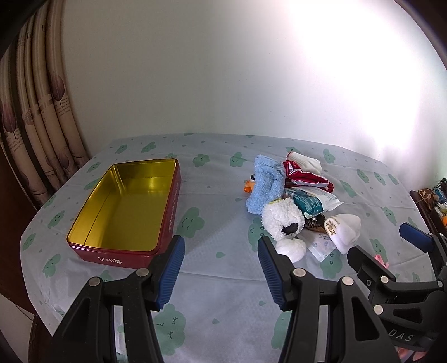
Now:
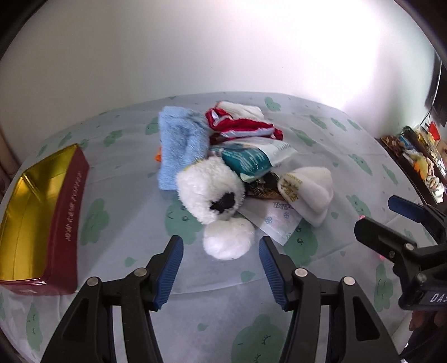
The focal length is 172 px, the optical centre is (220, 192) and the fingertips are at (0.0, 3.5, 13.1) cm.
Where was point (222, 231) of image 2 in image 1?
[288, 244]
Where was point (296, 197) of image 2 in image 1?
[334, 233]
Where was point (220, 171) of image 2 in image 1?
[292, 208]
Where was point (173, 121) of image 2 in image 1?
[266, 167]
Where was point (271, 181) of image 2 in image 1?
[320, 220]
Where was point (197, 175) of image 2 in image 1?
[278, 208]
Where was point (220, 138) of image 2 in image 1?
[290, 183]
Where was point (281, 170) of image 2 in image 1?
[328, 214]
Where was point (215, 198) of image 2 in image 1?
[286, 224]
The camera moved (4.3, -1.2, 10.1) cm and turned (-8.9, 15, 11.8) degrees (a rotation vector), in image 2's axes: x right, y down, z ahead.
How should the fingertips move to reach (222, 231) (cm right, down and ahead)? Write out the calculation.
Same point in image 1: (288, 244)
Lens distortion: too large to triangulate
Depth by eye: about 14.1 cm
Right of the camera = (x - centre x) * depth / focal length = (222 - 220) * 14.1 / 172 = 0.2 cm
Down from the camera = (y - centre y) * depth / focal length = (231 - 192) * 14.1 / 172 = 3.2 cm
Offset = (right, down, depth) - fingertips = (0.2, 3.2, 14.1) - (0.0, 3.5, 13.1) = (0.2, -0.3, 1.0) cm
If I closed now, would that point be between the fingertips? maybe
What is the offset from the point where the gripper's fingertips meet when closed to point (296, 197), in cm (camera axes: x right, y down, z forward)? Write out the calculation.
Same point in image 1: (334, 233)
Lens distortion: too large to triangulate
Depth by eye: about 16.9 cm
Right of the camera: about 8.1 cm
Down from the camera: about 0.5 cm
Offset = (right, down, depth) - fingertips = (8.1, 0.5, 16.9) - (0.0, 3.5, 13.1) = (8.1, -3.0, 3.8) cm
If I closed now, would that point be between the fingertips? no
